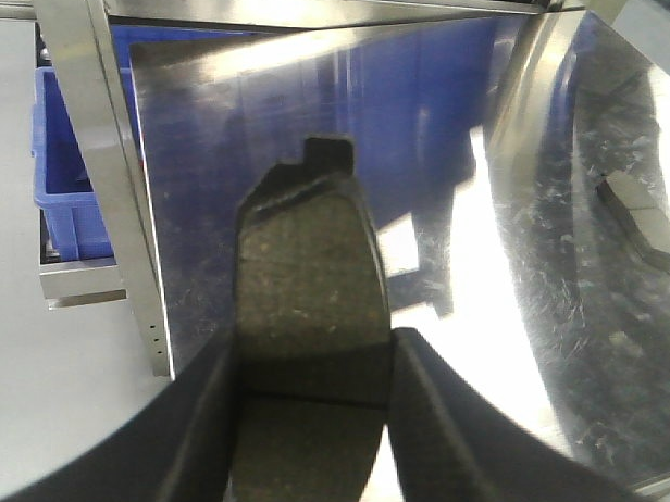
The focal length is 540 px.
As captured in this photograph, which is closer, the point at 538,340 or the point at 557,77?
the point at 538,340

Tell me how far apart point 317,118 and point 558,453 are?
1.586ft

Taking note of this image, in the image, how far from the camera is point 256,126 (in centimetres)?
51.1

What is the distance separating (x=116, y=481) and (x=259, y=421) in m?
0.05

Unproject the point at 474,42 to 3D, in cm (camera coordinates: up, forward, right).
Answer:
(25.6, 65.9, 17.1)

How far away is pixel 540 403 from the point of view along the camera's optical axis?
0.37 metres

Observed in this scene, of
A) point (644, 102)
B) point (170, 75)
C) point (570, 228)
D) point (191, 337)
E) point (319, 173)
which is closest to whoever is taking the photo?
point (319, 173)

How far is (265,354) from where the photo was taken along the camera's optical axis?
0.11m

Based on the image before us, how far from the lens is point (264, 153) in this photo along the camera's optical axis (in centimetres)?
48.9

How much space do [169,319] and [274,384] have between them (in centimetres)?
27.5

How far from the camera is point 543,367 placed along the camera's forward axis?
38.4 centimetres

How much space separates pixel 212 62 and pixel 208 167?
0.534ft

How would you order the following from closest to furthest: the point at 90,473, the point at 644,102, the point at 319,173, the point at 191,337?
the point at 90,473 → the point at 319,173 → the point at 191,337 → the point at 644,102

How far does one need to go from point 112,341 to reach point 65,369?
10.1 cm

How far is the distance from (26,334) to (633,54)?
1.18 m

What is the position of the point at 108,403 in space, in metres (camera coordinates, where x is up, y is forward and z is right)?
(-0.301, 1.063, -0.447)

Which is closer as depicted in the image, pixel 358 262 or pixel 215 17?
pixel 358 262

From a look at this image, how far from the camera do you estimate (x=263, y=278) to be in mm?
110

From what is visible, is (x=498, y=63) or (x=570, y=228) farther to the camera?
(x=498, y=63)

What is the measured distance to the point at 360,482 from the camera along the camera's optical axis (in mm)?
121

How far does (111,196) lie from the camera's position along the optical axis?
694 millimetres

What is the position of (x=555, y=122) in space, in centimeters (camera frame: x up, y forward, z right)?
(13.5, 56.8, 23.0)

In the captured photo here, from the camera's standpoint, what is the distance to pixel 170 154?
0.47 meters
